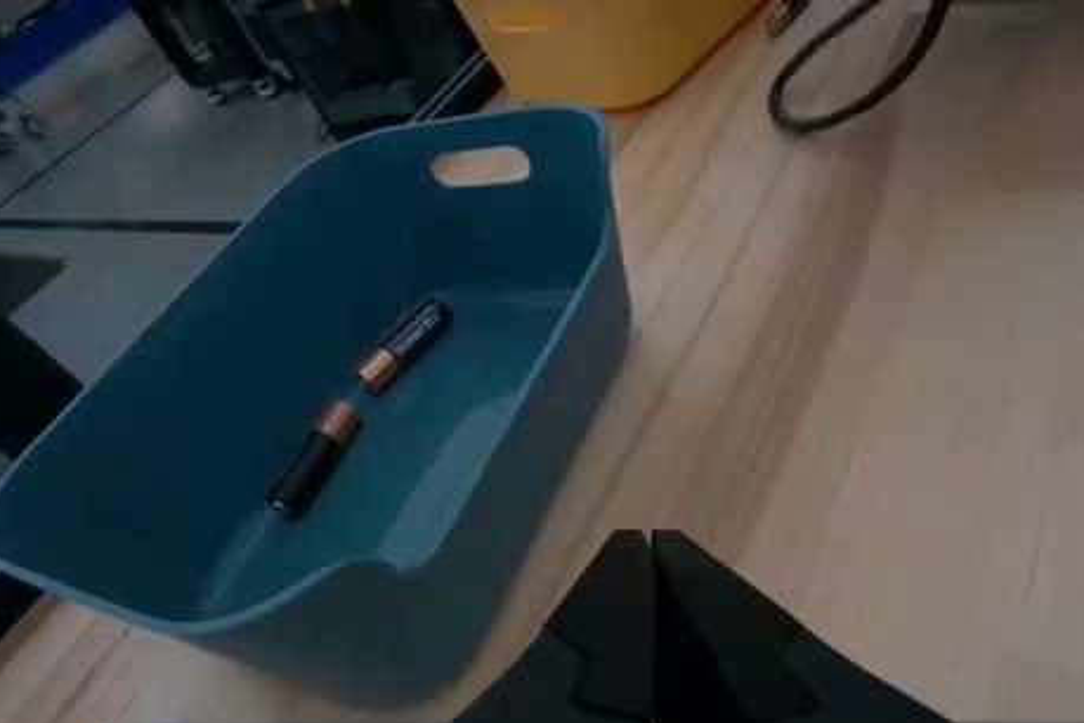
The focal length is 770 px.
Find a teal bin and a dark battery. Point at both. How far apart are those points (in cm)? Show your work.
Teal bin: pixel (343, 594), depth ≈ 16.8 cm
Dark battery: pixel (428, 322), depth ≈ 32.6 cm
Offset in the image plane ≈ 8.3 cm
Depth offset = 32.6 - 16.8 = 15.8 cm
Distance = √(offset in the image plane² + depth offset²) = √(8.3² + 15.8²) = 17.8 cm
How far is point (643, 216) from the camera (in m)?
0.347
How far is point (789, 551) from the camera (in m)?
0.212
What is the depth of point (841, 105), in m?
0.349
